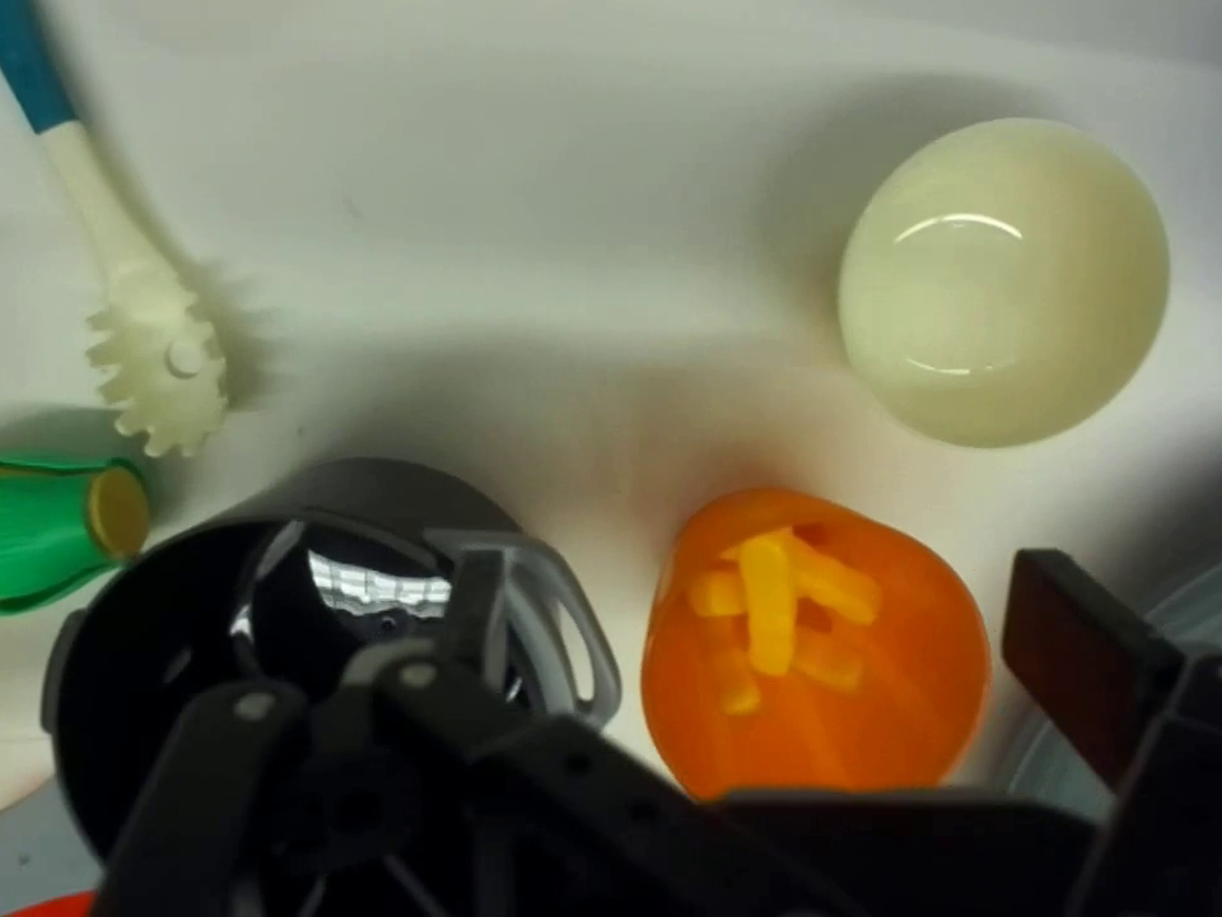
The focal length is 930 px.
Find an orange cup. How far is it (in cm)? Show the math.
Location: (875, 734)
Edge pixels: (645, 649), (984, 631)
Span in the image = sqrt((984 - 645)**2 + (649 - 631)**2) = 339 px
Actual span ~ 7.9 cm
Depth = focal length * actual span / span in the image = 930 * 7.9 / 339 = 21.7 cm
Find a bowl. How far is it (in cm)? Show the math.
Location: (1004, 275)
Edge pixels: (894, 174), (1115, 394)
Span in the image = sqrt((1115 - 894)**2 + (394 - 174)**2) = 312 px
Actual span ~ 7.9 cm
Depth = focal length * actual span / span in the image = 930 * 7.9 / 312 = 23.5 cm
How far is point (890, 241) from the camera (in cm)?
24.6
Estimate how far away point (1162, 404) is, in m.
0.271
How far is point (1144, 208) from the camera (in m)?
0.222
